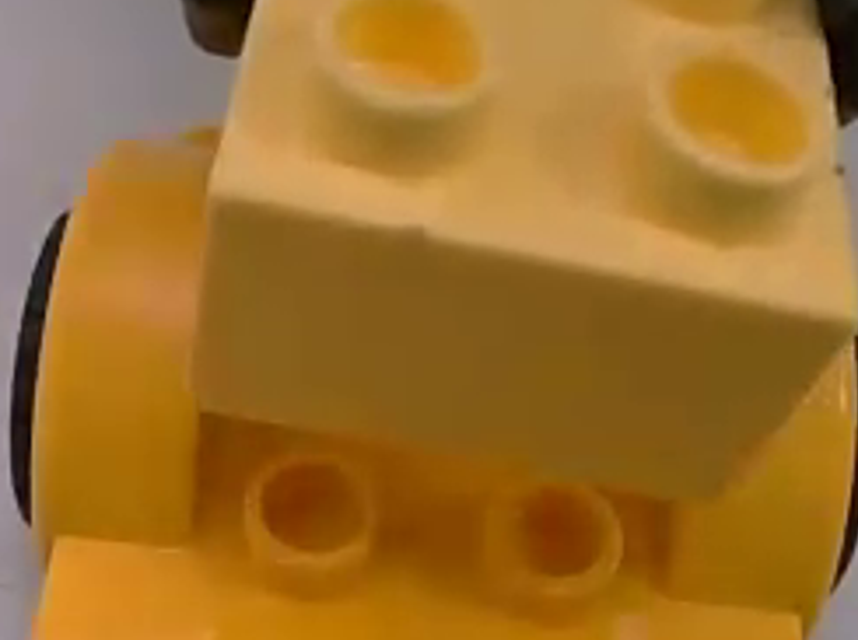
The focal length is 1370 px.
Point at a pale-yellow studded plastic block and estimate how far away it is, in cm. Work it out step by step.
Pixel: (523, 320)
Edges: (235, 89), (850, 210)
Span in pixels = √((850 − 235)² + (210 − 89)²) = 627 px
Physical span ≈ 3.2 cm
Distance = focal length × physical span / span in pixels = 1370 × 3.2 / 627 = 7.0 cm
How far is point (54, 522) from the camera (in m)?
0.095
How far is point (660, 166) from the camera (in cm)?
6.8
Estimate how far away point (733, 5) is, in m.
0.076
